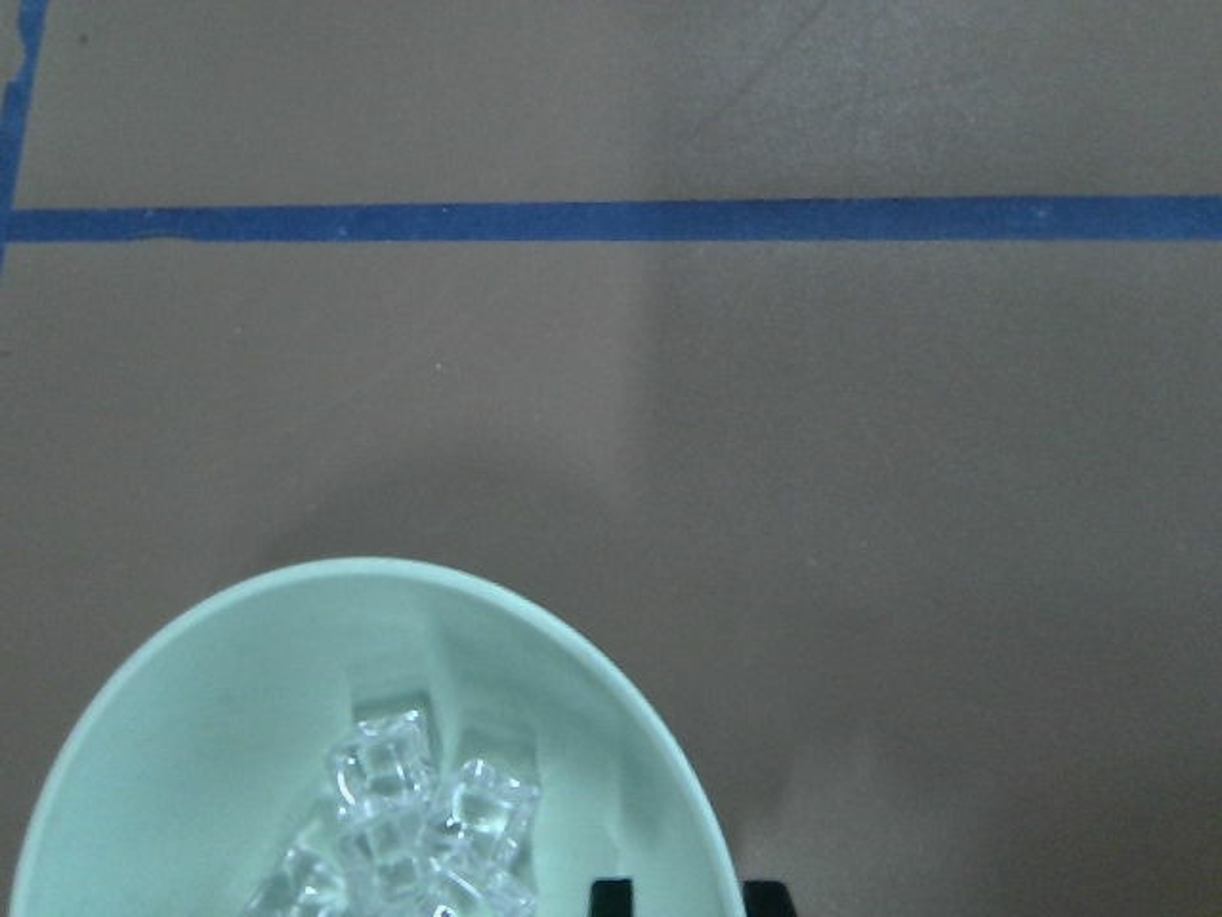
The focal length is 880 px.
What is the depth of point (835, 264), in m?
0.20
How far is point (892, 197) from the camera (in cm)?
20.4
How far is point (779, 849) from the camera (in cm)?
19.1
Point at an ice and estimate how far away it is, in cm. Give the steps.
Location: (384, 772)
Endpoints: (332, 776), (433, 754)
Span in pixels = sqrt((433 - 332)**2 + (776 - 754)**2) = 103 px
Actual span ~ 2.4 cm
Depth = focal length * actual span / span in pixels = 880 * 2.4 / 103 = 20.5 cm
